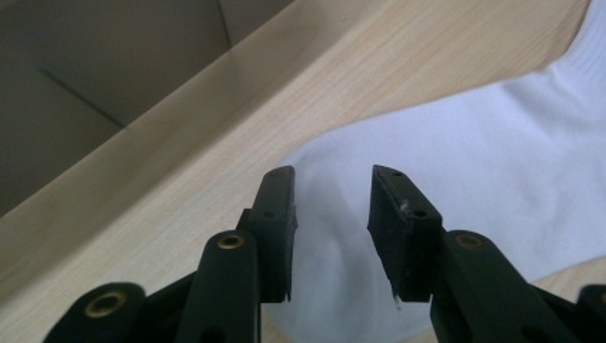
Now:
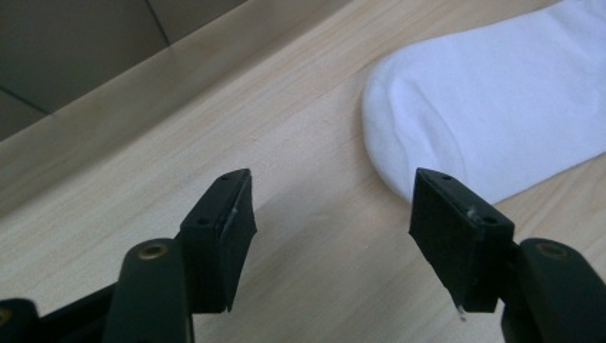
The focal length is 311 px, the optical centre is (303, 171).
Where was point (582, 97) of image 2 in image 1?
[595, 139]
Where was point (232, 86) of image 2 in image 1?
[196, 166]
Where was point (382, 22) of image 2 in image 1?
[360, 72]
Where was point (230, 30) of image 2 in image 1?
[192, 101]
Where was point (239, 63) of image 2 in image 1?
[203, 138]
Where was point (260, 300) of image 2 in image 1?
out of view
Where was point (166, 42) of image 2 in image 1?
[121, 125]
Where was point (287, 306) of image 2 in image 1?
out of view
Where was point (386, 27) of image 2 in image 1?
[365, 78]
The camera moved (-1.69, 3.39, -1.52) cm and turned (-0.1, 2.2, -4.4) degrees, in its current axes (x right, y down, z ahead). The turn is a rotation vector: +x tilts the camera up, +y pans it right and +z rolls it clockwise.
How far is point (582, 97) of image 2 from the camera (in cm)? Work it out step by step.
Same point in image 1: (595, 139)
Lens distortion: small
Corrected for the turn = (595, 139) rotated by (0.1, -2.2, 4.4) degrees = (575, 161)
Shift in y = 161 − 97 = 64 px
Pixels from centre = 161 − 171 = -10 px
Depth = (focal length × move down − pixels from centre × move ahead) / shift = (311 × 3.39 − (-10) × (-1.52)) / 64 = (1054.29 − 15.2) / 64 = 1039.09 / 64 = 16.2 cm
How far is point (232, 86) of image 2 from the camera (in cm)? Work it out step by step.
Same point in image 1: (196, 166)
Lens distortion: small
Corrected for the turn = (196, 166) rotated by (0.1, -2.2, 4.4) degrees = (183, 157)
Shift in y = 157 − 86 = 71 px
Pixels from centre = 157 − 171 = -14 px
Depth = (focal length × move down − pixels from centre × move ahead) / shift = (311 × 3.39 − (-14) × (-1.52)) / 71 = (1054.29 − 21.28) / 71 = 1033.01 / 71 = 14.5 cm
